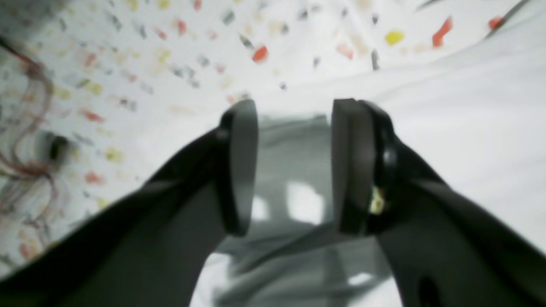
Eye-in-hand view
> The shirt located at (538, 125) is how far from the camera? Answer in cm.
15.5 centimeters
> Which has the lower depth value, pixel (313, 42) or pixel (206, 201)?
pixel (206, 201)
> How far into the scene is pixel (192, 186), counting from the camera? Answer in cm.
8.1 centimeters
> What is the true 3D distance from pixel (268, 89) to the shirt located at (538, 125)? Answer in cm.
16.4 centimeters
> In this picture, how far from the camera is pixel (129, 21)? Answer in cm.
30.0 centimeters
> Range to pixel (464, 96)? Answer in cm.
17.3 centimeters
